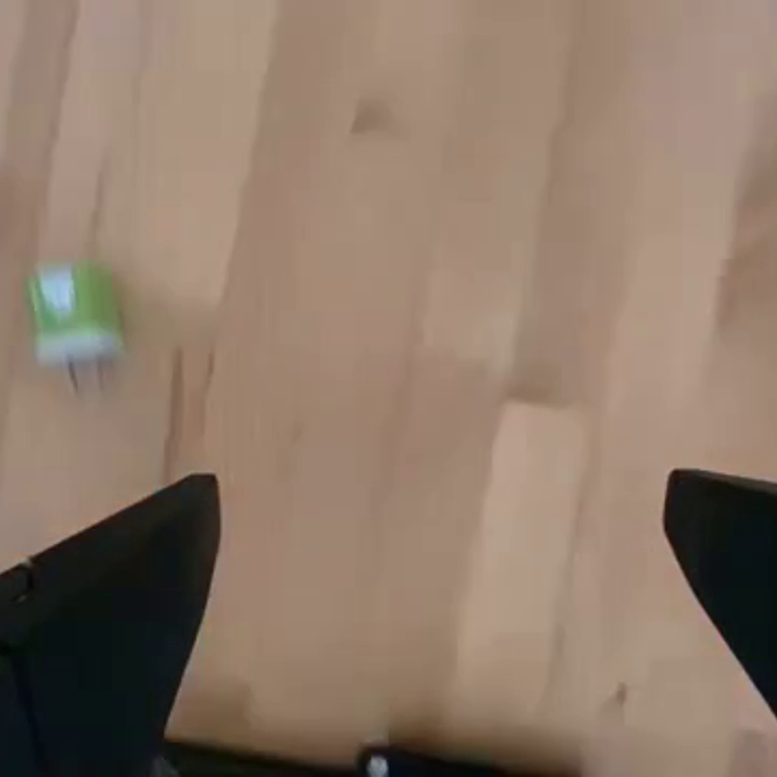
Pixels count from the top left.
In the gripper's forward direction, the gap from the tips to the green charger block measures 203 mm.
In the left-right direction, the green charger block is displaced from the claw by 147 mm to the left.
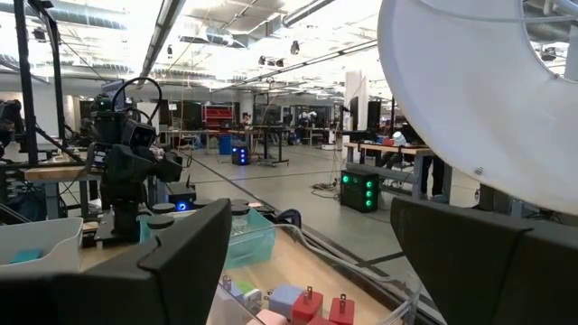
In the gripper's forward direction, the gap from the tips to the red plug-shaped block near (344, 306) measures 172 mm.
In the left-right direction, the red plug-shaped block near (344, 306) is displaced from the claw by 58 mm to the right.
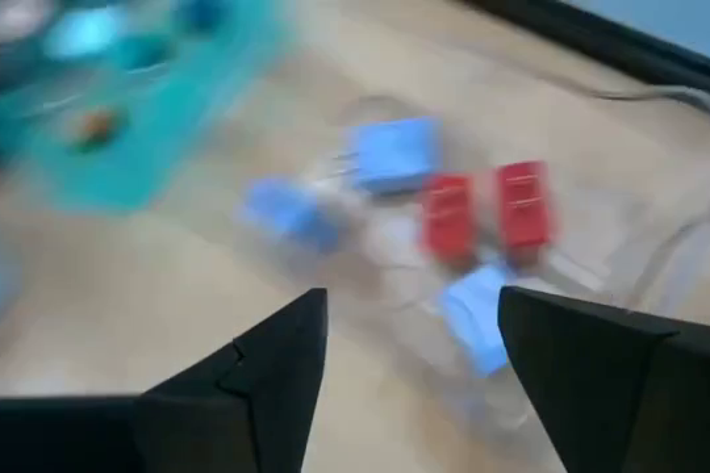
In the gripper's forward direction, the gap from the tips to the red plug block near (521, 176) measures 135 mm.
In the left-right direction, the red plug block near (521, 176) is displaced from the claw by 68 mm to the right.
